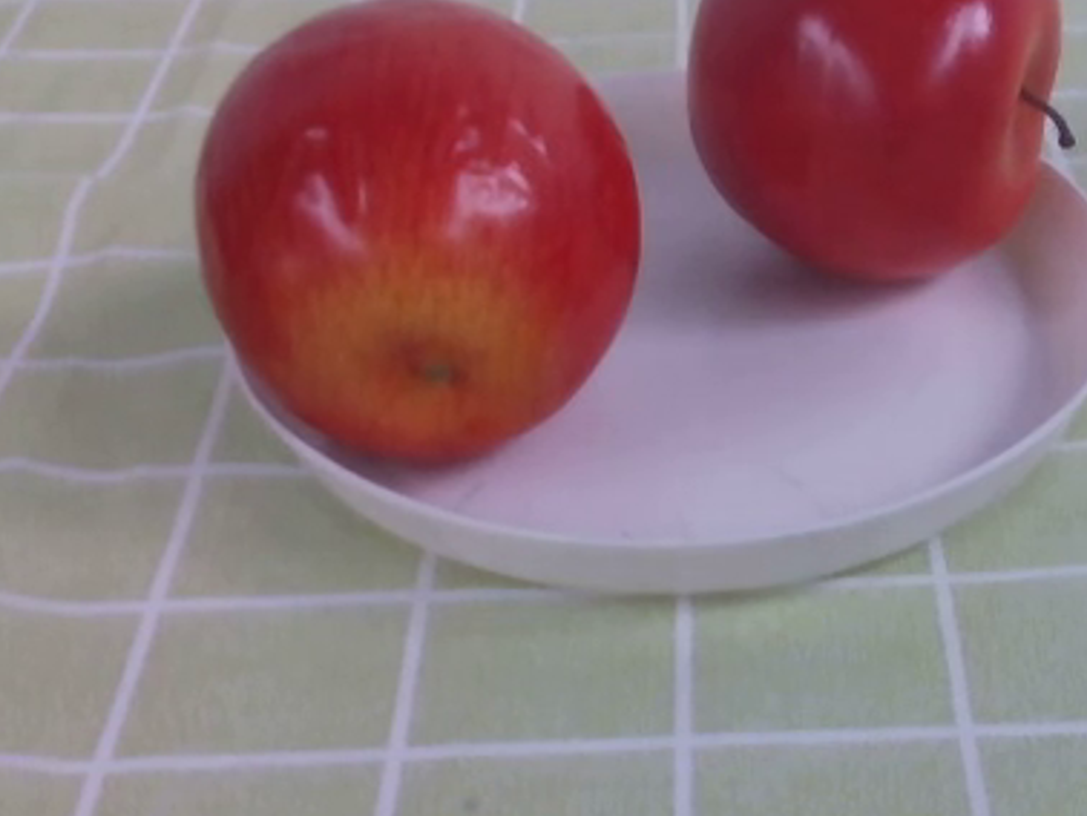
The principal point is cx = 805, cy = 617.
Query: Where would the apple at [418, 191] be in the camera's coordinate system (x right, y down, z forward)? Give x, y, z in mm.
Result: (-66, -73, 296)
